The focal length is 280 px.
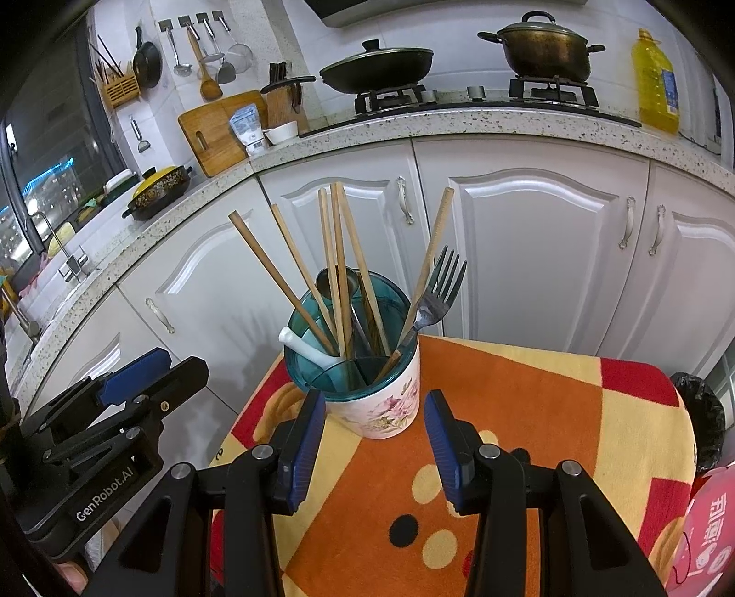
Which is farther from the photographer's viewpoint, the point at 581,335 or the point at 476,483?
the point at 581,335

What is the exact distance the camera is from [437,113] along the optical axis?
0.357 m

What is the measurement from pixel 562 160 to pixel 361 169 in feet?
1.301

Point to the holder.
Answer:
(372, 391)

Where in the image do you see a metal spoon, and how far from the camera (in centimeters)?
[322,284], 26.3 centimeters

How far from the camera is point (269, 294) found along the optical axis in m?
0.808

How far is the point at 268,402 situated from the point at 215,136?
93.0cm

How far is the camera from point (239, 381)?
29.77 inches

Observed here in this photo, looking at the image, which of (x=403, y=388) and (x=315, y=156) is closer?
(x=403, y=388)

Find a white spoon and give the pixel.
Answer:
(301, 345)

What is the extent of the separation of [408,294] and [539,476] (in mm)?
704

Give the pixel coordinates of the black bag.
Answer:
(703,413)

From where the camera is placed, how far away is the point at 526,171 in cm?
38.0

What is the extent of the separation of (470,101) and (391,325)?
0.501m

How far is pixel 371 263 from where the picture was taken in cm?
73.3

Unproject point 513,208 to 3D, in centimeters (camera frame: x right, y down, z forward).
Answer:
(26.6, -21.7, 44.3)

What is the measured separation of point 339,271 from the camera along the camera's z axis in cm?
24.9

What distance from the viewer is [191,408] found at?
2.030 ft

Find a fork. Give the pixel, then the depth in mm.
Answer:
(439, 294), 192 mm

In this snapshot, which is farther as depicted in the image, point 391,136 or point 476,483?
point 391,136

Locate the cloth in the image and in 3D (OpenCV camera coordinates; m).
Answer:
(528,413), at (0.173, 0.096, 0.263)

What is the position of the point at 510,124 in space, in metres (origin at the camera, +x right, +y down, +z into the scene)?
(0.216, -0.311, 0.315)

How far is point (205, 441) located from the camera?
66.4cm
